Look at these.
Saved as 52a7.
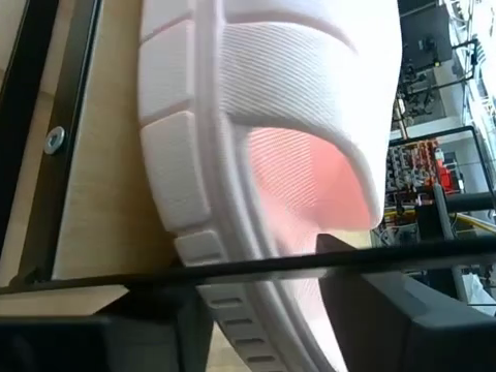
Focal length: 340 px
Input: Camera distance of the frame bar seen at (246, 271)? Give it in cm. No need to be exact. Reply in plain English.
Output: The camera is 6 cm from the frame bar seen at (246, 271).
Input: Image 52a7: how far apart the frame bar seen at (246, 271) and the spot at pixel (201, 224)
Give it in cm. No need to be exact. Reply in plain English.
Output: Close to 2 cm.
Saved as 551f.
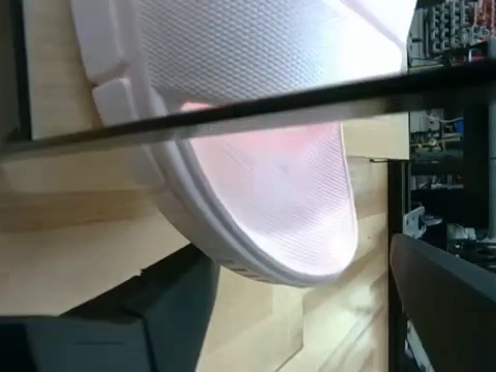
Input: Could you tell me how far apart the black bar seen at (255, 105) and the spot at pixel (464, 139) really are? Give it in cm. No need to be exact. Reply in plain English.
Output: That's roughly 84 cm.
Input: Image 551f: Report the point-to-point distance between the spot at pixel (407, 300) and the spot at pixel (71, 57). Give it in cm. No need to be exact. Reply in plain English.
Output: It's about 14 cm.
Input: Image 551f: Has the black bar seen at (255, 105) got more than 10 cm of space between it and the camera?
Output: No.
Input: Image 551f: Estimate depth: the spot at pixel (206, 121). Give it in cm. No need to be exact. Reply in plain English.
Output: Close to 6 cm.
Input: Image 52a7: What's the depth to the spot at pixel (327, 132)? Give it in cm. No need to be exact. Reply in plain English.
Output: Estimated at 8 cm.
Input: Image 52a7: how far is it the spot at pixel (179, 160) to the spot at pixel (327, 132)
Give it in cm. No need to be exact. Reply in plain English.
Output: approx 4 cm
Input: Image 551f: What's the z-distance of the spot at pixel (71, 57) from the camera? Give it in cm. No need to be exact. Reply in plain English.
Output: The camera is 12 cm from the spot at pixel (71, 57).
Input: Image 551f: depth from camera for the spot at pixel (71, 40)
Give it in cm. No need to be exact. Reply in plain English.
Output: It's roughly 12 cm from the lens.
